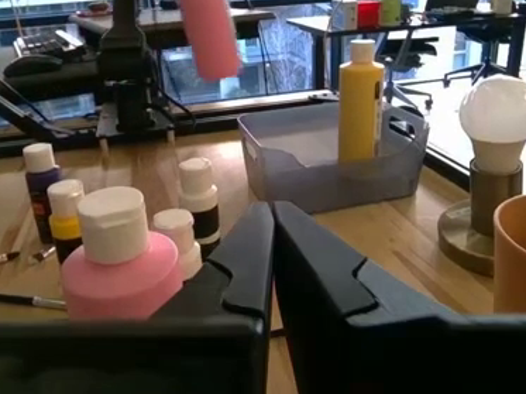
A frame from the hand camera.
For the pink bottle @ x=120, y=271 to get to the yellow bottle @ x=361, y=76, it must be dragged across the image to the right.
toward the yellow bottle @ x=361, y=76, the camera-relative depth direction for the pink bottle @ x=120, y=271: farther
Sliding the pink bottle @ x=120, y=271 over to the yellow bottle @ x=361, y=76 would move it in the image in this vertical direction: up.
